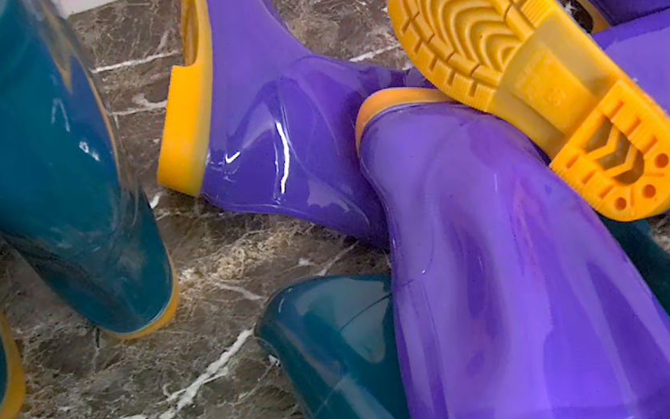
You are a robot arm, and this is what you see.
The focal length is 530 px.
**Taking depth into account, what's the distance between the spot at pixel (321,265) and the spot at pixel (655,339)?**
23.8 centimetres.

**Measured from the camera, is the spot at pixel (655,339) farther than the spot at pixel (420,23)? Reply YES or NO.**
NO.

**Camera distance of the spot at pixel (321,265)?**
41.0 centimetres.

**Now determine: the spot at pixel (167,178) or the spot at pixel (4,137), which is farther from the camera?**
The spot at pixel (167,178).

**Which one is closer to the lens, the spot at pixel (45,306) or the spot at pixel (83,260), in this image?**
The spot at pixel (83,260).

